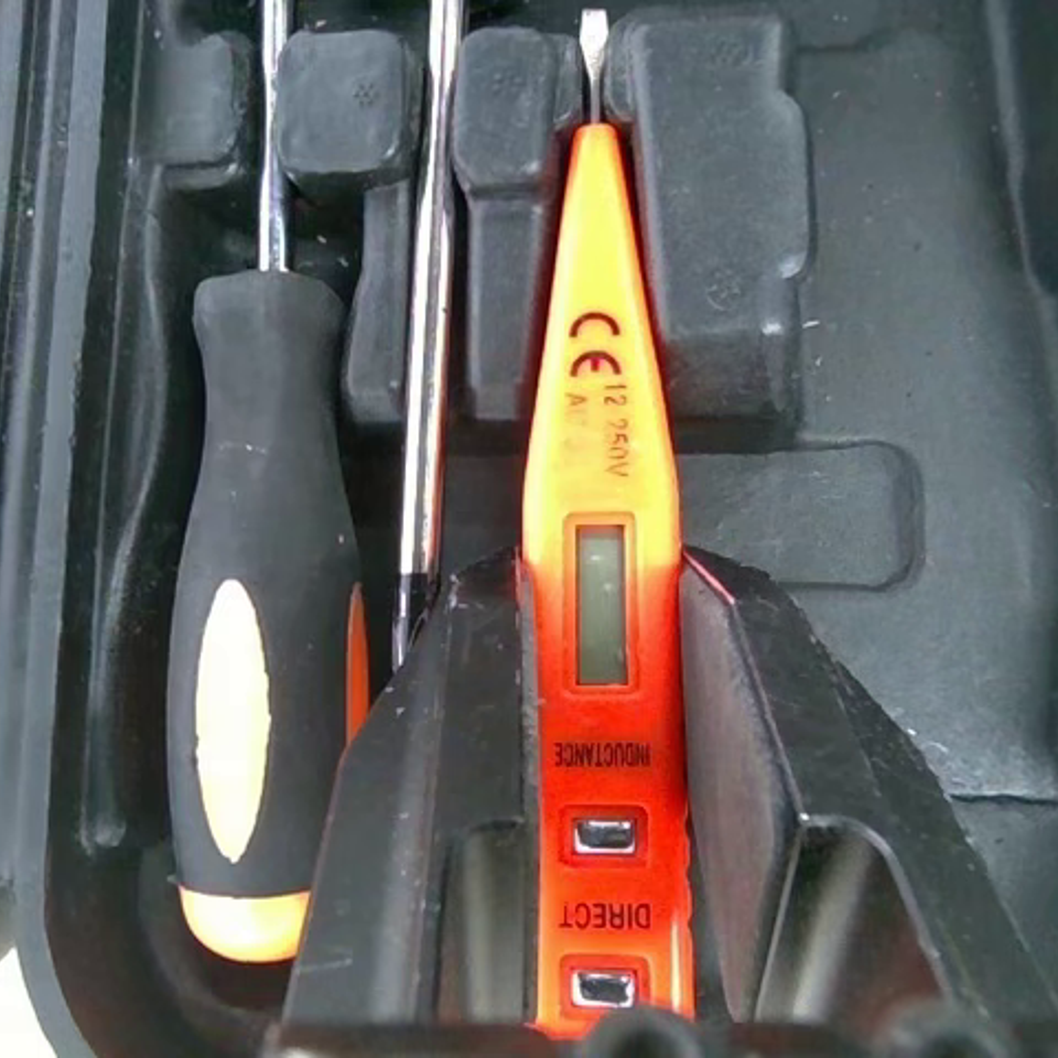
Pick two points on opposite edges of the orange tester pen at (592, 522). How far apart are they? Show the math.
True size ~ 1.6 cm
Endpoints: (524, 525), (676, 520)
Size in the image = sqrt((676 - 524)**2 + (525 - 520)**2) = 152 px
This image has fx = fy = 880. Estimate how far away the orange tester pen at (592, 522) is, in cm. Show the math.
Distance = focal length * true size / size in the image = 880 * 1.6 / 152 = 9.3 cm
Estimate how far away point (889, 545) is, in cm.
10.7
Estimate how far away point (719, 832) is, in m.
0.074
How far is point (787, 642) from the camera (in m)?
0.076
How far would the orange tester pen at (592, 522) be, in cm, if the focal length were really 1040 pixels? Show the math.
Distance = focal length * true size / size in the image = 1040 * 1.6 / 152 = 10.9 cm
